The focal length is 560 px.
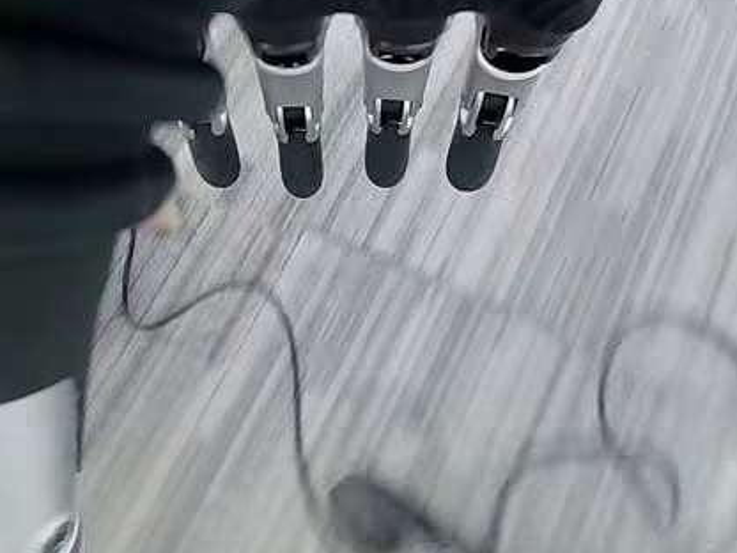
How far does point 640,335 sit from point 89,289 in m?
0.68

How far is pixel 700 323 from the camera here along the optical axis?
0.67 metres

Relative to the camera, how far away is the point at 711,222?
70.7cm

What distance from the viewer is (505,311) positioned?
0.65 meters

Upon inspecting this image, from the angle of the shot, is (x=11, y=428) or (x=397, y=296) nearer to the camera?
(x=11, y=428)

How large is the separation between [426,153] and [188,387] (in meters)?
0.40

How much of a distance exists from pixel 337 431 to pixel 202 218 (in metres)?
0.30

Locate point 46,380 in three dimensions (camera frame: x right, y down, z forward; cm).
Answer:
(-3.8, 1.2, 6.2)

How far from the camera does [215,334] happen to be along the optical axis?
0.61 meters

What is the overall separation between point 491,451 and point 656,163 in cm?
39.5

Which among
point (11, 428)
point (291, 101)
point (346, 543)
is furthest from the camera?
point (346, 543)

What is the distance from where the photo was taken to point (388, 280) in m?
0.65

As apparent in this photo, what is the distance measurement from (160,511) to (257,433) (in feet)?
0.42

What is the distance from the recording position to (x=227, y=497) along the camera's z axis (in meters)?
0.56

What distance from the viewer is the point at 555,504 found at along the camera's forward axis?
58.8 centimetres

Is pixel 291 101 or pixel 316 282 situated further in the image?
pixel 316 282

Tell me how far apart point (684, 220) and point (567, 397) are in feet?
0.83

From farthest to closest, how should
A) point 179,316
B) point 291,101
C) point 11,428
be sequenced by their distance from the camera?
1. point 179,316
2. point 291,101
3. point 11,428

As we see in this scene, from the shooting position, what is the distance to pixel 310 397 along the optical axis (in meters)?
0.60

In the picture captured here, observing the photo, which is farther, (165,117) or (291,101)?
(291,101)

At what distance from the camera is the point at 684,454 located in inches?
24.26

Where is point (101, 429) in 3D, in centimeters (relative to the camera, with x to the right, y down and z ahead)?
(-28.9, 16.7, 56.7)

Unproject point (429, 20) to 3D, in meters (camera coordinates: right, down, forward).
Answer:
(0.009, -0.041, 0.095)
